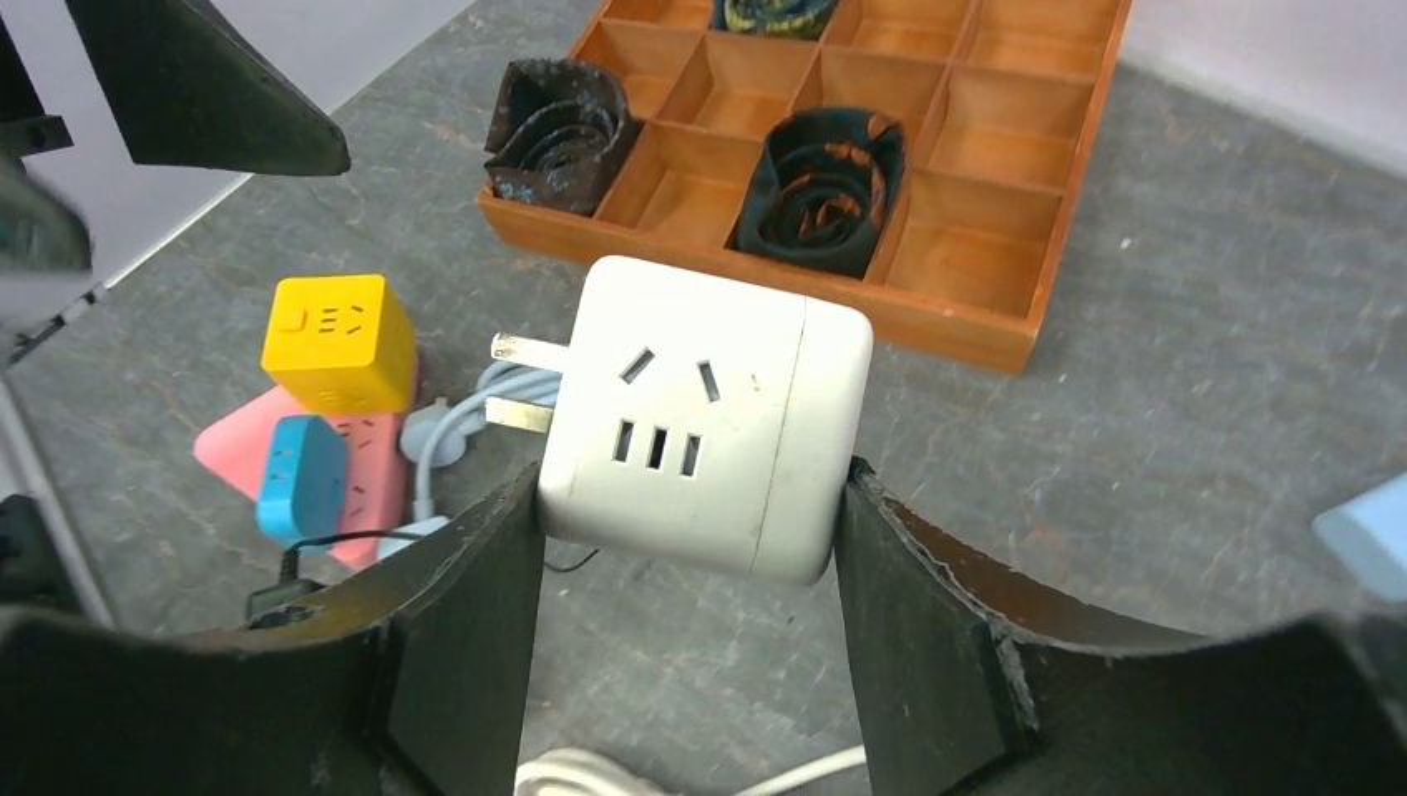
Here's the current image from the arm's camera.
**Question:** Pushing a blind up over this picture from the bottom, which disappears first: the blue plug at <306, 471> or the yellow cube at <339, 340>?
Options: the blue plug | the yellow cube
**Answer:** the blue plug

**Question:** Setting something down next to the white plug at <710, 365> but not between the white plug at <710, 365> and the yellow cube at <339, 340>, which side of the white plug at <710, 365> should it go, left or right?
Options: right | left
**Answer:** right

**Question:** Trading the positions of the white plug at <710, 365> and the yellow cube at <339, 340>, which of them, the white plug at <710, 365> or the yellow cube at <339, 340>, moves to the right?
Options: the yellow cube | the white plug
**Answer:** the yellow cube

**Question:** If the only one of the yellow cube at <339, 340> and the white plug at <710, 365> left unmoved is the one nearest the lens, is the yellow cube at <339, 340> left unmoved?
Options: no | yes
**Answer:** no

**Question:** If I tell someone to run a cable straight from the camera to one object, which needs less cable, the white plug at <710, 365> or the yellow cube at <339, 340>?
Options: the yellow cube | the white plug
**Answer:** the white plug

